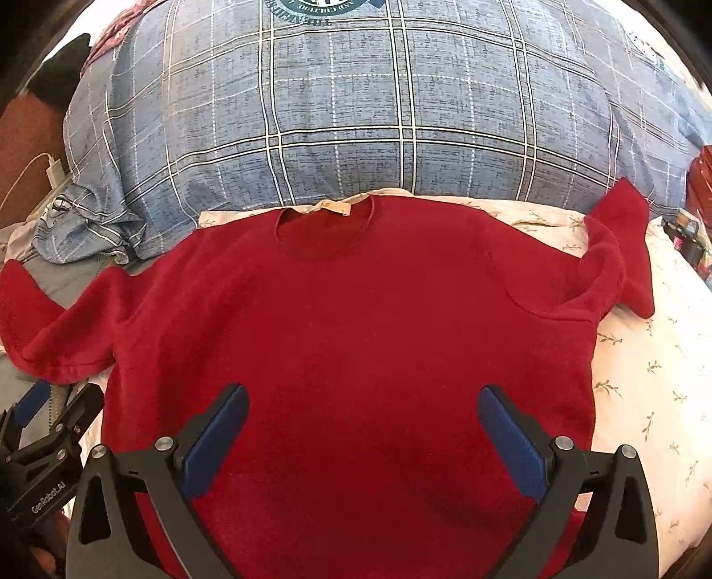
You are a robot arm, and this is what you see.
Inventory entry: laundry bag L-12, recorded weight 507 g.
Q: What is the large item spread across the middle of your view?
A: It is a red long-sleeved sweater.
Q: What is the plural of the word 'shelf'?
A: The plural of 'shelf' is 'shelves'.
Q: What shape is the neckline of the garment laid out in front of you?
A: Round
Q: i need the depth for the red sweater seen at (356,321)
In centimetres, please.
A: 17 centimetres
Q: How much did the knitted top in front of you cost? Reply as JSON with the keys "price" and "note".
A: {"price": null, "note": "can't tell from the photo"}
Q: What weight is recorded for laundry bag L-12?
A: 507 g
